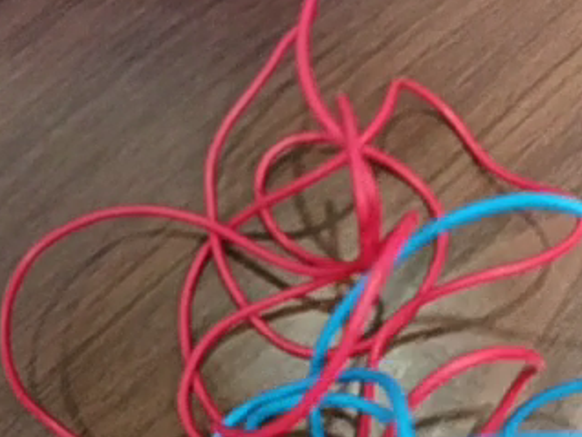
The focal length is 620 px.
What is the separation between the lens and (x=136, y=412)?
0.115 meters

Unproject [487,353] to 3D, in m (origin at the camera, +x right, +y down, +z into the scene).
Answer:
(0.037, 0.026, 0.111)

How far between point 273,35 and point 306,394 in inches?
3.48

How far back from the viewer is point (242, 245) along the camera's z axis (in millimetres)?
124

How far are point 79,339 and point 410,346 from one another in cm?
6.7

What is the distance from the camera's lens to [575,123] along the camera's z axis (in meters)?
0.133

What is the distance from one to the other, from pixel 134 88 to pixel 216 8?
30mm

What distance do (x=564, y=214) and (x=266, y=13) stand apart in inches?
3.39

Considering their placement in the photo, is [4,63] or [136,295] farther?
[4,63]

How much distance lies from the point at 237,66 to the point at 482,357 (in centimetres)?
8.6

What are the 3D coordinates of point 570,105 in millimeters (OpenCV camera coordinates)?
(66, -28, 135)

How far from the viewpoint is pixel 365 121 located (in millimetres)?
136

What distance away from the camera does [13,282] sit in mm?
121

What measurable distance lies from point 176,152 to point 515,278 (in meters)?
0.078

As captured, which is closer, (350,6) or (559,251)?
(559,251)

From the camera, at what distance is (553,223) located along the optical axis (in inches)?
4.87

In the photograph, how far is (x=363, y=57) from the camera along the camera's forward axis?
14.2 cm

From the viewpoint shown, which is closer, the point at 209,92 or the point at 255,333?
the point at 255,333

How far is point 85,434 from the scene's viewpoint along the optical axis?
0.372 feet

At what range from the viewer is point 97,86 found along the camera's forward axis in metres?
0.144

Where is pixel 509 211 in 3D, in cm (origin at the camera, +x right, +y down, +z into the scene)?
(4.6, -0.2, 12.5)
